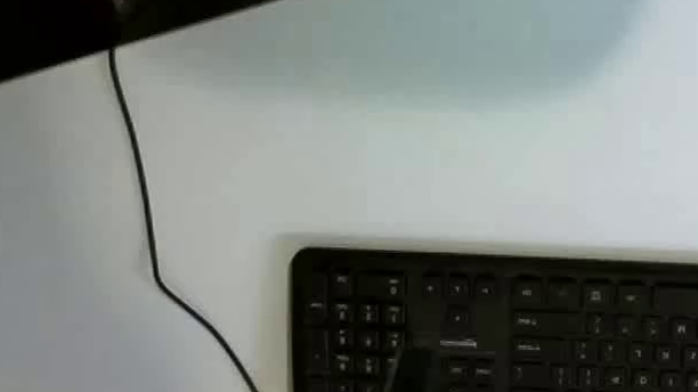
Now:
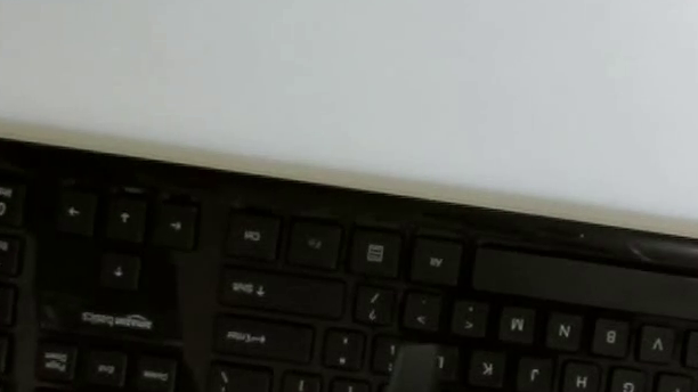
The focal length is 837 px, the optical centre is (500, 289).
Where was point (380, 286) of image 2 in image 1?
[600, 313]
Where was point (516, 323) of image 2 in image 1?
[680, 328]
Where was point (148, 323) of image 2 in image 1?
[475, 343]
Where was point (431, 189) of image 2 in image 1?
[624, 252]
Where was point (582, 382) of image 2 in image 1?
out of view
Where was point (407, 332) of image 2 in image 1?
[618, 337]
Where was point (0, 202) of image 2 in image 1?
[392, 286]
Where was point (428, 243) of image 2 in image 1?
[625, 287]
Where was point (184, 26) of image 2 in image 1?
[475, 176]
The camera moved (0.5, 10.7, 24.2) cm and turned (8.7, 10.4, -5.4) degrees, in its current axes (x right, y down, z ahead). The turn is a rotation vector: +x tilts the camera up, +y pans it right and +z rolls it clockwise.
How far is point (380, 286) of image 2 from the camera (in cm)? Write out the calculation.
Same point in image 1: (600, 313)
Lens distortion: small
With the camera's turn undone = (600, 313) rotated by (-8.7, -10.4, 5.4) degrees = (439, 444)
Parallax in y = 444 − 286 = 158 px
Pixels from centre = 444 − 289 = 155 px
Depth = (focal length × move down − pixels from centre × move ahead) ÷ parallax = (837 × 10.7 − 155 × 24.2) ÷ 158 = (8955.9 − 3751) ÷ 158 = 5204.9 ÷ 158 = 32.9 cm
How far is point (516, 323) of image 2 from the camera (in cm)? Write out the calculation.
Same point in image 1: (680, 328)
Lens distortion: small
With the camera's turn undone = (680, 328) rotated by (-8.7, -10.4, 5.4) degrees = (517, 465)
Parallax in y = 465 − 323 = 142 px
Pixels from centre = 465 − 289 = 176 px
Depth = (focal length × move down − pixels from centre × move ahead) ÷ parallax = (837 × 10.7 − 176 × 24.2) ÷ 142 = (8955.9 − 4259.2) ÷ 142 = 4696.7 ÷ 142 = 33.1 cm
